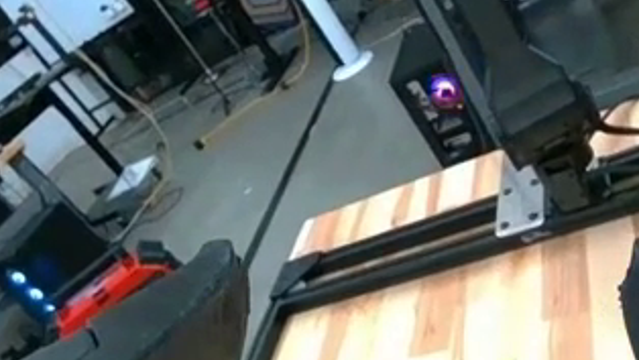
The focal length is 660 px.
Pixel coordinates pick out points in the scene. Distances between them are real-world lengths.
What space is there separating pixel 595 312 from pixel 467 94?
1.715 meters

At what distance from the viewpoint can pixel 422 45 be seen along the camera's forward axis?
2.360m

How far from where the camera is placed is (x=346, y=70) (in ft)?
14.174

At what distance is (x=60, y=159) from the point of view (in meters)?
5.408

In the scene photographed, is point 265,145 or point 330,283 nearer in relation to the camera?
point 330,283

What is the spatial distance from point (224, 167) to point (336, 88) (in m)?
0.866

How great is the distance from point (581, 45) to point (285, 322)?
2.118 metres

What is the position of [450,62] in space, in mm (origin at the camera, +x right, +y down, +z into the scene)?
(437, -390, 2140)

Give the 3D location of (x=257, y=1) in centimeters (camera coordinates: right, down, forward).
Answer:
(-44.7, -132.7, 489.1)

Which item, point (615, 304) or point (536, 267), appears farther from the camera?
point (536, 267)

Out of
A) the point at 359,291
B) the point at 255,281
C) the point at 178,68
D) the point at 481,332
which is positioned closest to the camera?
the point at 481,332

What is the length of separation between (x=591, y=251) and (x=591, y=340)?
0.340 feet

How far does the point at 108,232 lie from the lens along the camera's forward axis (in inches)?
164.51

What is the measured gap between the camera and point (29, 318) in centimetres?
352.3

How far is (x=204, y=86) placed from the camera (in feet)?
17.989

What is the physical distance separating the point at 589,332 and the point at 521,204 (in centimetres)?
17.0

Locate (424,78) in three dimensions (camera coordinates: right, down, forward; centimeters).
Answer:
(36.0, -34.7, 221.4)

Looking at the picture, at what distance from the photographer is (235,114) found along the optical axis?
5.031 m

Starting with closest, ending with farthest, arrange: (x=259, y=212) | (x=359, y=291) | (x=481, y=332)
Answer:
1. (x=481, y=332)
2. (x=359, y=291)
3. (x=259, y=212)

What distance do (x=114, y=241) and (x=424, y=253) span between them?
3566mm

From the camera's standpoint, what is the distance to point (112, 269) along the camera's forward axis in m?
2.797

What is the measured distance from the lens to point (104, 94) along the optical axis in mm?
5374
